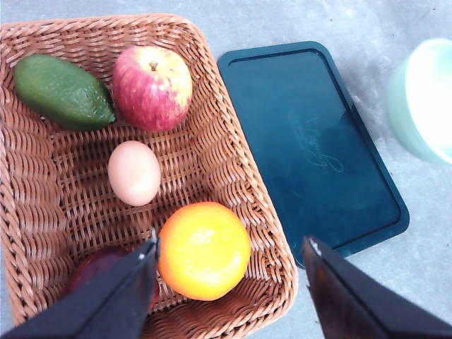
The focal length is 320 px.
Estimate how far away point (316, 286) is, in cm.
11.0
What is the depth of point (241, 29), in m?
0.424
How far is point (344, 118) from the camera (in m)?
0.416
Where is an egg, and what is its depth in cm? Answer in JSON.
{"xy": [134, 169], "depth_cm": 27.1}
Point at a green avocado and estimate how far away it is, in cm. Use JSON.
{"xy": [52, 86], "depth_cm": 26.3}
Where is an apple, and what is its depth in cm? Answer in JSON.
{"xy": [152, 88], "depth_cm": 26.9}
